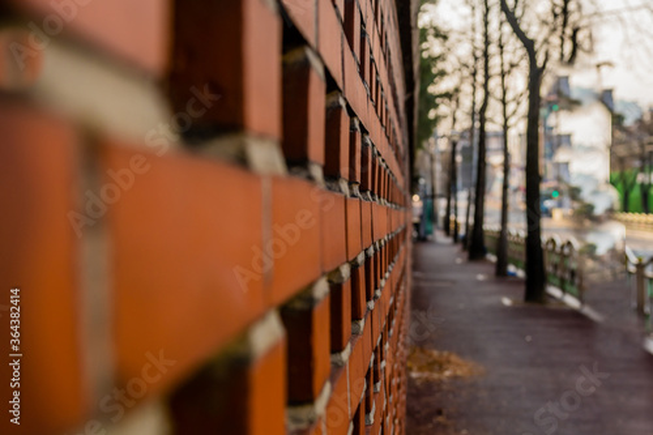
Input: camera to the red brick located at (183, 257) distance pls
A: 43.7 centimetres
B: 27.1 centimetres
C: 16.8 centimetres
D: 10.4 centimetres
Output: B
Input: What's the range from the camera to point (60, 230)?
A: 26.7 centimetres
B: 7.3 centimetres
C: 51.3 centimetres
D: 13.9 centimetres
Output: A
Input: What depth does the camera see point (17, 139) at?
A: 26.7 centimetres
B: 100.7 centimetres
C: 51.8 centimetres
Output: A
